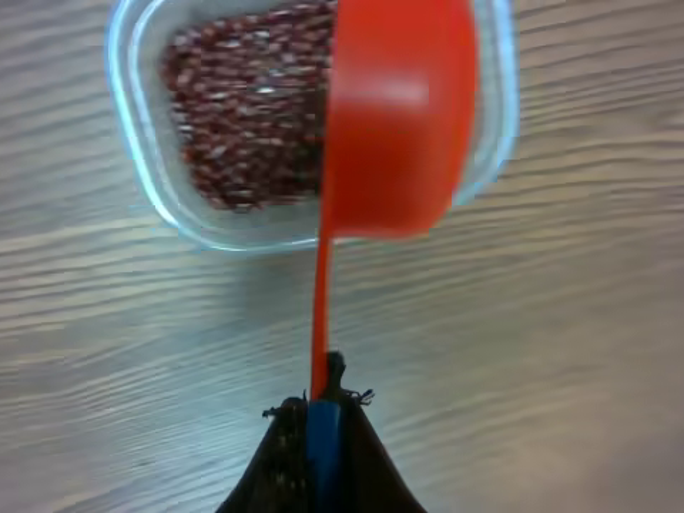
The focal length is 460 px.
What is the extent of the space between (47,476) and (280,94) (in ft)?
0.868

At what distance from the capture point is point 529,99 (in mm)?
270

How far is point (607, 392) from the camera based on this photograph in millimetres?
332

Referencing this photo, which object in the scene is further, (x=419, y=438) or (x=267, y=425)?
(x=419, y=438)

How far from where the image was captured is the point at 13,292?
0.807 feet

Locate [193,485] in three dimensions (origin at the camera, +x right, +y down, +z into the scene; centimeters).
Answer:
(-9.6, 14.7, 29.5)

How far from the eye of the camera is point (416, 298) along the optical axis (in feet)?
0.948

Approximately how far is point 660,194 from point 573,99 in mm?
91

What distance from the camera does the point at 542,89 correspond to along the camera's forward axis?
0.269m

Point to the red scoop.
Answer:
(396,121)

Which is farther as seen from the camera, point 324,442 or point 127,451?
point 127,451

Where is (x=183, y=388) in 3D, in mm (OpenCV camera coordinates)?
(-96, 80, 277)

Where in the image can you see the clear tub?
(143, 168)

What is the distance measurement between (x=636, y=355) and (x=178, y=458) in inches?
12.53

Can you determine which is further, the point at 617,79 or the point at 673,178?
the point at 673,178

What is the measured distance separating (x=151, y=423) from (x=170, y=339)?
0.187 feet

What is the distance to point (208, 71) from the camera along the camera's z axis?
0.208 metres

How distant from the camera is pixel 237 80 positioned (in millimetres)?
211

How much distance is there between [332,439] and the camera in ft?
0.238
